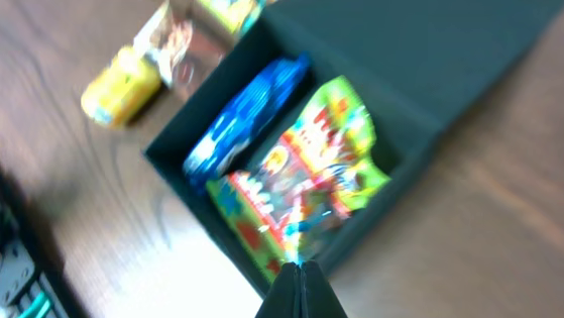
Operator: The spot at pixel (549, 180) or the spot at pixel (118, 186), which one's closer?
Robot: The spot at pixel (549, 180)
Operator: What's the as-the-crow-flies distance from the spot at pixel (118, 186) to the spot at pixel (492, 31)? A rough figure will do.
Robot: Approximately 45 centimeters
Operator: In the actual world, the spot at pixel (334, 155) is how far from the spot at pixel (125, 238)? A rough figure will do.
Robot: Approximately 28 centimeters
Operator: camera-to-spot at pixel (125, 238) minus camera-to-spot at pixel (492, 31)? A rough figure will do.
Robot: Approximately 12 centimeters
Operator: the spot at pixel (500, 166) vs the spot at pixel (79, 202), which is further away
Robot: The spot at pixel (79, 202)
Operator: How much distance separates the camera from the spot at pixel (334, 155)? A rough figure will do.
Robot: Approximately 31 centimeters
